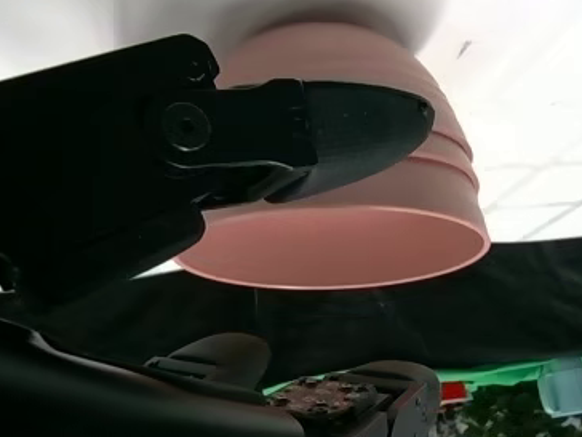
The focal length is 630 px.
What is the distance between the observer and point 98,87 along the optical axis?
0.09 metres

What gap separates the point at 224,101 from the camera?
9.7 centimetres

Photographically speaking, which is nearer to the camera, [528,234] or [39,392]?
[39,392]

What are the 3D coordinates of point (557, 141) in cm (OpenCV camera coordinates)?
(18.4, -5.3, 43.0)

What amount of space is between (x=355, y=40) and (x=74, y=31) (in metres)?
0.11

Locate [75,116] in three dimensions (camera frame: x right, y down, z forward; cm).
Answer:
(-2.8, -1.3, 8.4)

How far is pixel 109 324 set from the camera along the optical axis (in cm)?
92.7

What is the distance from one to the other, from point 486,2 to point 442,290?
73.2 cm

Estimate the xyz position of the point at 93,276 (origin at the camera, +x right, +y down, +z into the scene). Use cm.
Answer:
(-2.5, 0.7, 8.2)

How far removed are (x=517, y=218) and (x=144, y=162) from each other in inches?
22.87

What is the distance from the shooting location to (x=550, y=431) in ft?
11.21

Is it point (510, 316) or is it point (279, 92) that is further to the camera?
point (510, 316)

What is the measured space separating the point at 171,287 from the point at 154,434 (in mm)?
910

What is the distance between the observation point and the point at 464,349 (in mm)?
935

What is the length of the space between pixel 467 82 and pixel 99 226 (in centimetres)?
28.6

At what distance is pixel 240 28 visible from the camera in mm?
261

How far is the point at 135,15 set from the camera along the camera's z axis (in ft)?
0.80

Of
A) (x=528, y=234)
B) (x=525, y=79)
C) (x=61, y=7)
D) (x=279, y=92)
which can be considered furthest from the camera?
(x=528, y=234)

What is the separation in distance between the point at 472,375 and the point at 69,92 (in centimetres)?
92.6

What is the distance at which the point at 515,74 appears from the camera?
1.084 ft

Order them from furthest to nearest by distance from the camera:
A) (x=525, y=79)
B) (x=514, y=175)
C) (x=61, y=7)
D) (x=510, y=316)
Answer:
(x=510, y=316) > (x=514, y=175) > (x=525, y=79) > (x=61, y=7)

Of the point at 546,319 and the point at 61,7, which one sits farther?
the point at 546,319

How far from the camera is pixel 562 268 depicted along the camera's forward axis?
38.12 inches
